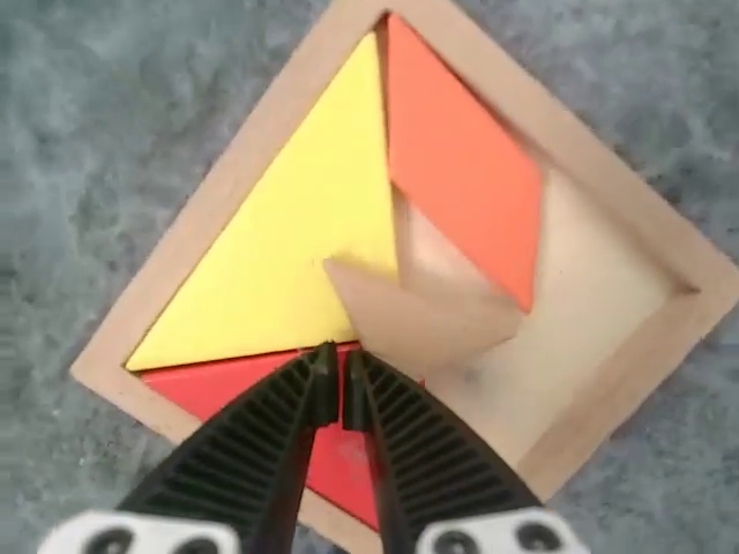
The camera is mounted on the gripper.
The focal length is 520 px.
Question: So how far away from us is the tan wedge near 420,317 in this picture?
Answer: From where the picture was taken, the tan wedge near 420,317 is about 13.8 centimeters away.

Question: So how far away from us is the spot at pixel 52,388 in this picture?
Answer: From where the picture was taken, the spot at pixel 52,388 is about 14.7 centimeters away.

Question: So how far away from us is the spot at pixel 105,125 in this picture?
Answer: From where the picture was taken, the spot at pixel 105,125 is about 13.3 centimeters away.

